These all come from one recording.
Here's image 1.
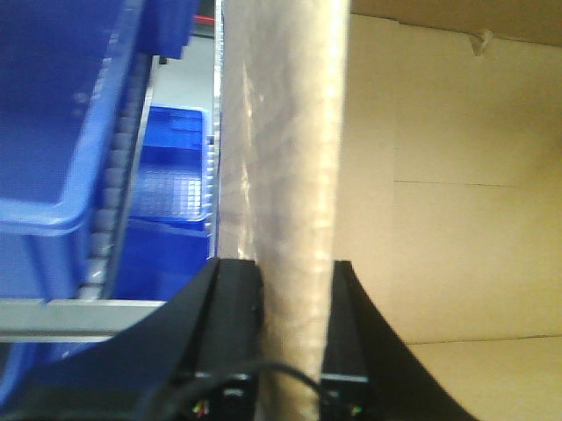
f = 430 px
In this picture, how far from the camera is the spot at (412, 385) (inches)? 2.8
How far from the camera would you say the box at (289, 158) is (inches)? 3.4
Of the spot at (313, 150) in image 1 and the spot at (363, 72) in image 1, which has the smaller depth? spot at (313, 150) in image 1
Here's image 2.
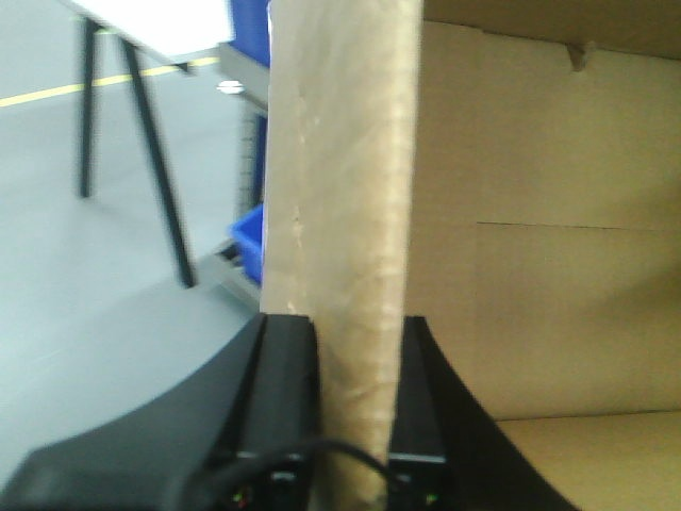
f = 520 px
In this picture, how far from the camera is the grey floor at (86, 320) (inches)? 58.2
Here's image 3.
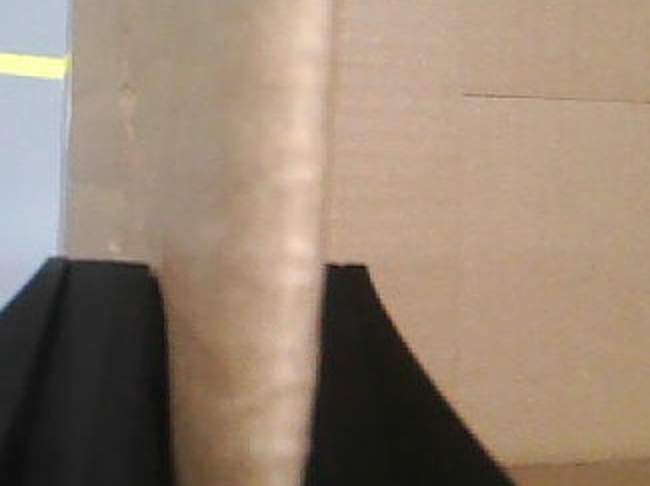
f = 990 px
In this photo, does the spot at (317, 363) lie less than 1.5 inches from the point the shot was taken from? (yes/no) No
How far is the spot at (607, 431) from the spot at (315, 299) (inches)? 12.8
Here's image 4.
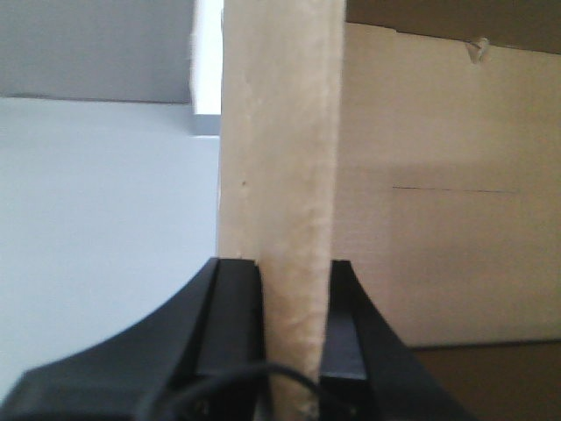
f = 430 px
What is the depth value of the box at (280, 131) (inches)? 3.8
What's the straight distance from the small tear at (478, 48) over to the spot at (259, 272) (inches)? 14.0
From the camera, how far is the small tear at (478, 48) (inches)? 14.8
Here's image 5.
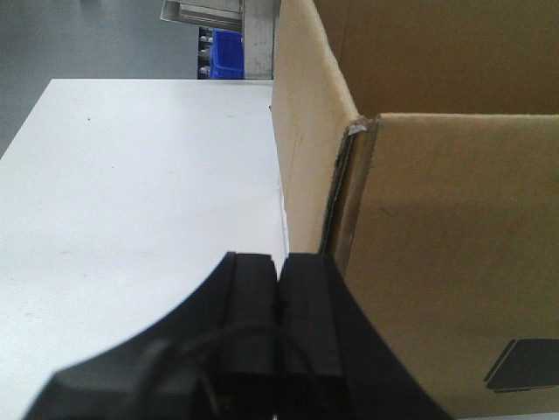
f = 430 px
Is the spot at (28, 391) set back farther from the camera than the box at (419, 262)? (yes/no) Yes
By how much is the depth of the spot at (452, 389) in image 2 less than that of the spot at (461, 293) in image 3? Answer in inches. 10.7
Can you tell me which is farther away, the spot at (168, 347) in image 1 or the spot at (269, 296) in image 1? spot at (269, 296) in image 1
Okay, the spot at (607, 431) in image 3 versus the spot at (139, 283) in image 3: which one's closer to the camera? spot at (139, 283) in image 3
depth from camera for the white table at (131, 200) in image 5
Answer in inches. 19.8
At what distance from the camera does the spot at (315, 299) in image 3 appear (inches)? 3.4
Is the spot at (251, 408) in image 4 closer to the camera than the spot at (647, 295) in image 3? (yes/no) Yes
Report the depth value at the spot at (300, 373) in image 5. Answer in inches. 2.9
